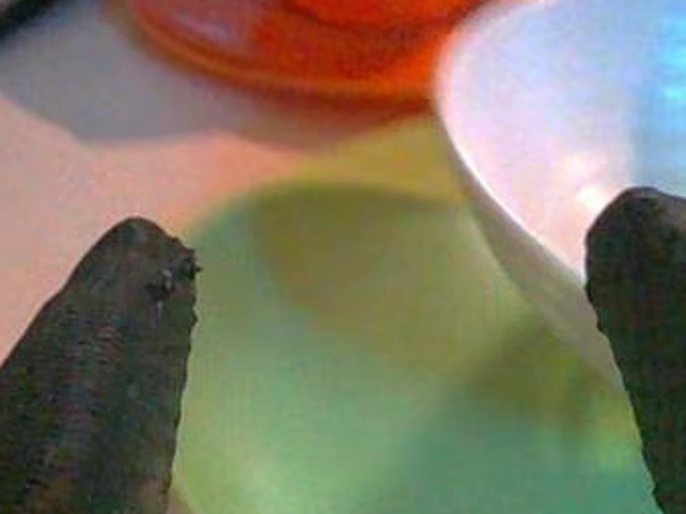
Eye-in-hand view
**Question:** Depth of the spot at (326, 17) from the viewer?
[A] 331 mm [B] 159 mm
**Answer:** A

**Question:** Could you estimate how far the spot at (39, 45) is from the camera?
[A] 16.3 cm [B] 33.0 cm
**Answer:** B

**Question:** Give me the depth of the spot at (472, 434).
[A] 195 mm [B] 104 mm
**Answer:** A

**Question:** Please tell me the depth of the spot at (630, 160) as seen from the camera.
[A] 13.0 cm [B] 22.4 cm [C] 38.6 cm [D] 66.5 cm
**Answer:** B

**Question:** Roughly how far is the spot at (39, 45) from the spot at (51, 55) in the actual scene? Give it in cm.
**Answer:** 1.0 cm

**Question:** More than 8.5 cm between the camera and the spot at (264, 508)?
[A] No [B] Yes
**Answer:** B

